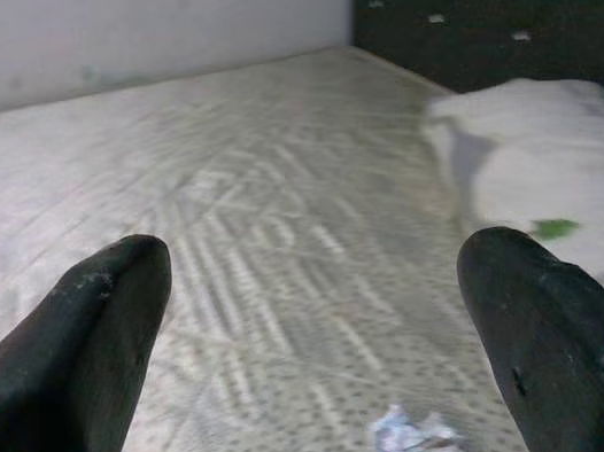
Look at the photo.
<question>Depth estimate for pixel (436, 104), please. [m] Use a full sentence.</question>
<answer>Pixel (436, 104) lies at roughly 0.885 m from the camera.</answer>
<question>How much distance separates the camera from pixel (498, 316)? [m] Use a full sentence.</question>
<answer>The z-distance from the camera to pixel (498, 316) is 0.085 m.</answer>
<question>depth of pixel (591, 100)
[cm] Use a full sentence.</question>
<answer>The range from the camera to pixel (591, 100) is 71.9 cm.</answer>
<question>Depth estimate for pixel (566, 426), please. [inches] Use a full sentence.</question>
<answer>The camera sees pixel (566, 426) at a depth of 2.7 in.</answer>
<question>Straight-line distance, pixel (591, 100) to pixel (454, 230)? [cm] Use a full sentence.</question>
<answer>A straight line from pixel (591, 100) to pixel (454, 230) would be 28.2 cm long.</answer>
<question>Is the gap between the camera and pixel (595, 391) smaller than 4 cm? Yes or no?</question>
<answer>No</answer>
